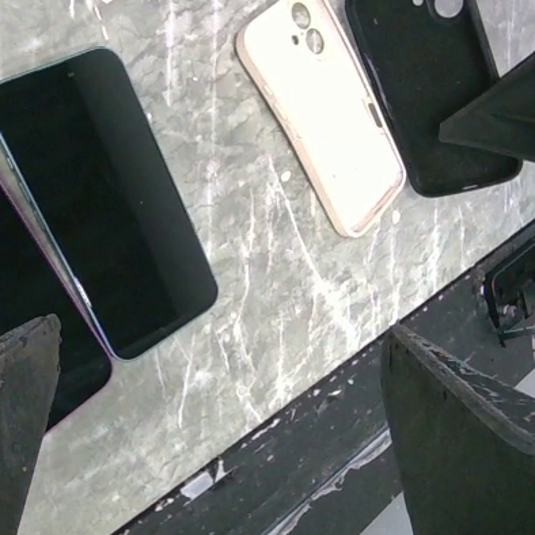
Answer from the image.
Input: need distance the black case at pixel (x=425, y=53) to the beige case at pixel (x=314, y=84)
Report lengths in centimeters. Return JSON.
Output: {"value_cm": 7.6}
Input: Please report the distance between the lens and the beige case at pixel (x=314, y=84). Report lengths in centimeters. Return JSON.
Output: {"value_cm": 37.3}
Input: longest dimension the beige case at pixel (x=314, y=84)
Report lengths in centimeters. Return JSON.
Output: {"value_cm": 15.6}
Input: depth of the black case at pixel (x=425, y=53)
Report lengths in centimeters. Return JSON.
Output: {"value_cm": 37.7}
